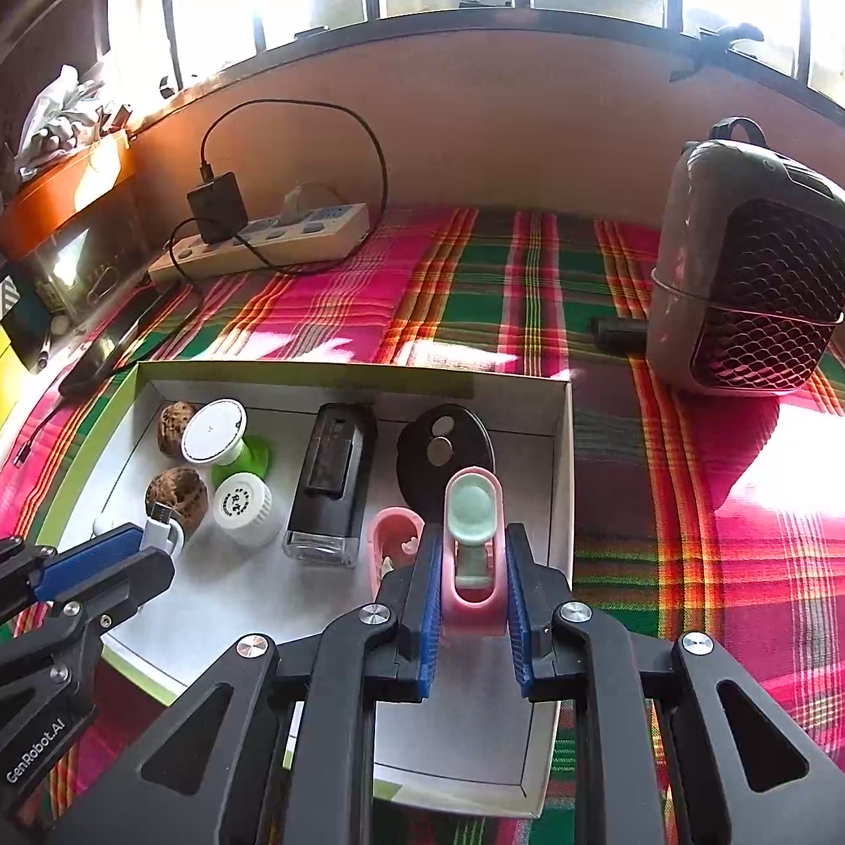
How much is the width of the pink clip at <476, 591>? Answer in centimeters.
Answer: around 1.7 cm
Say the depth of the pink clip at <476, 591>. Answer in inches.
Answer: around 4.0 in
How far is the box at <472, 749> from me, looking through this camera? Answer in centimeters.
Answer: around 10.0 cm
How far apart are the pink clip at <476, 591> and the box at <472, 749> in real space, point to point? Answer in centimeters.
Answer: around 6.0 cm
